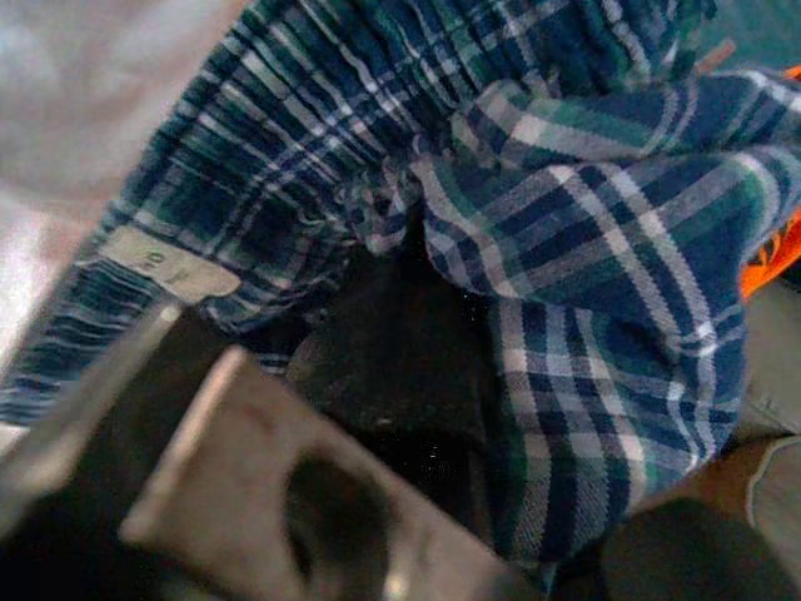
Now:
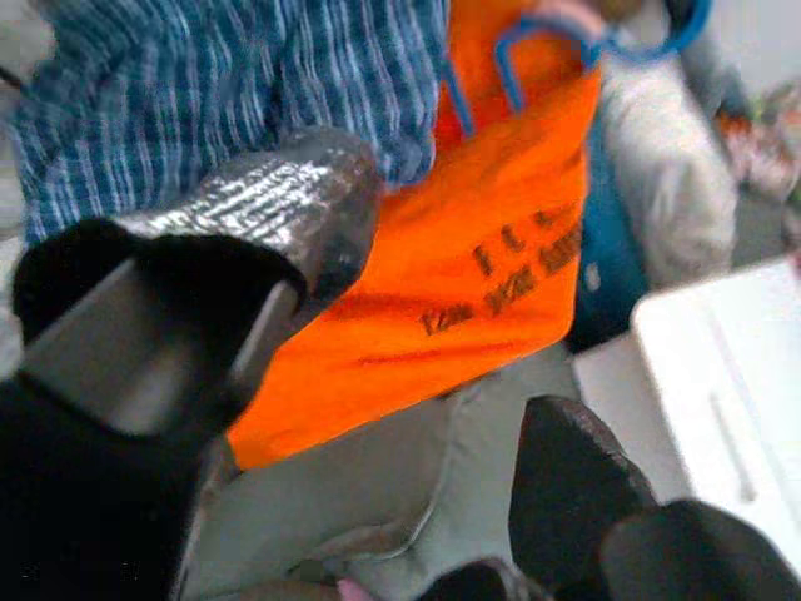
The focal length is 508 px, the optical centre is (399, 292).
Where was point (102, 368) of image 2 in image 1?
on the gripper
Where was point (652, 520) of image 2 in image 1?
on the gripper
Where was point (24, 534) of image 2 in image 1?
on the gripper
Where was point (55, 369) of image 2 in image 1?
on the gripper
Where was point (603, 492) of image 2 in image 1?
on the gripper
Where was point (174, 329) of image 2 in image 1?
on the gripper
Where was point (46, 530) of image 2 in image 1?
on the gripper
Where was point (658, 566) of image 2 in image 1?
on the gripper
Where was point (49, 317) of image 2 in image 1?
on the gripper
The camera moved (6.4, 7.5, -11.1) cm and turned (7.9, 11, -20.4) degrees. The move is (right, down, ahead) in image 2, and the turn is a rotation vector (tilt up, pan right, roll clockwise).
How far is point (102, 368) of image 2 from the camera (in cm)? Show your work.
In image 1: it moves with the camera, so can't triangulate
Estimated depth ~ 4.8 cm
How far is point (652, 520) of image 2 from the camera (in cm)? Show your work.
In image 1: it moves with the camera, so can't triangulate
Estimated depth ~ 6.8 cm
